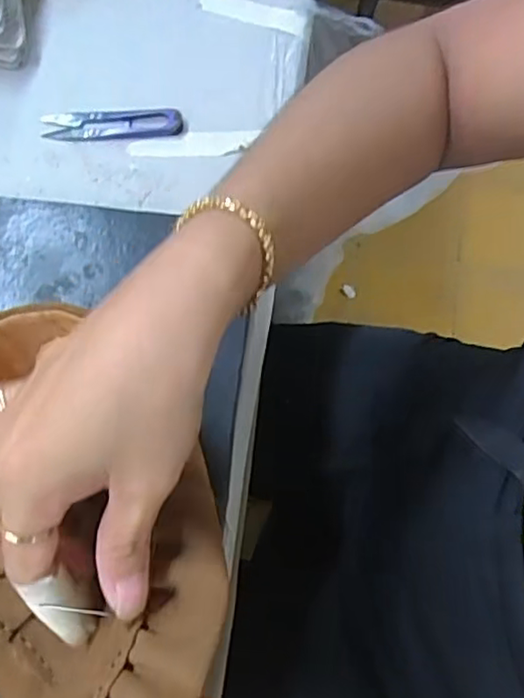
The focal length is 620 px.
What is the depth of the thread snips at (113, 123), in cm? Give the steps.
Opposite edges: (45, 128), (184, 122)
Real span: about 10.3 cm
Span in the image = sqrt((184 - 45)^2 + (128 - 122)^2) = 139 px
Depth = focal length * real span / span in the image = 620 * 10.3 / 139 = 45.9 cm
